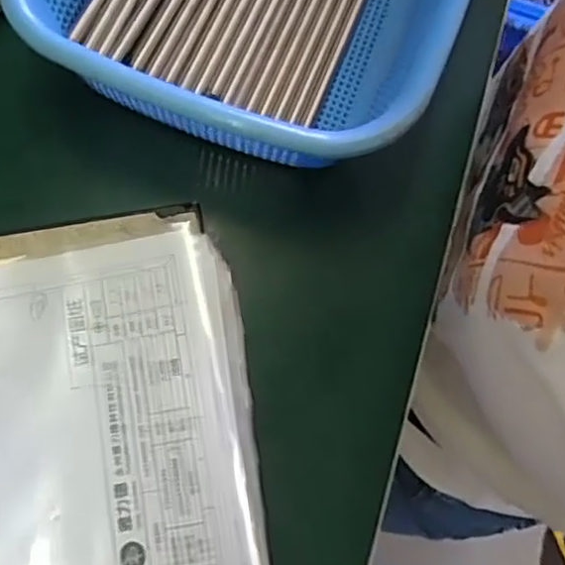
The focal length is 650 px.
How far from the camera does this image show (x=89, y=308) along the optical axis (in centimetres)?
29.2

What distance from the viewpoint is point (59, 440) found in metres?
0.29

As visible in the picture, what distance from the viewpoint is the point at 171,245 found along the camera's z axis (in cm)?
29.5

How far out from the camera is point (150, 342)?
11.43 inches

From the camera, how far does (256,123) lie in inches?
10.79

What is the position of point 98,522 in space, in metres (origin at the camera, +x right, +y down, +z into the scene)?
(-0.077, 0.095, 0.281)

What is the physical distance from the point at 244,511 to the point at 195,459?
2.8 cm

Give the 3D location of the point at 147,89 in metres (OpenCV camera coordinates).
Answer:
(-0.059, -0.084, 0.269)

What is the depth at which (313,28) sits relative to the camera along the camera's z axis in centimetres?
35.4

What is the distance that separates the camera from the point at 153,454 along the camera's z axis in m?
0.28

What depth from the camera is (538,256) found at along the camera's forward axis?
9.10 inches

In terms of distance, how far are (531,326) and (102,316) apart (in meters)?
0.17

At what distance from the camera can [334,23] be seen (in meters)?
0.36

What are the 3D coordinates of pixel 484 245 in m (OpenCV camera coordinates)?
(0.076, -0.017, 0.258)

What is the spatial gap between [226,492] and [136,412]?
0.05 meters
